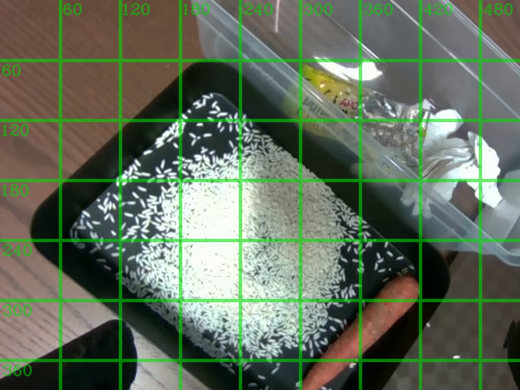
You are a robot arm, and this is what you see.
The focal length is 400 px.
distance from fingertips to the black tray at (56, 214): 0.26 m.
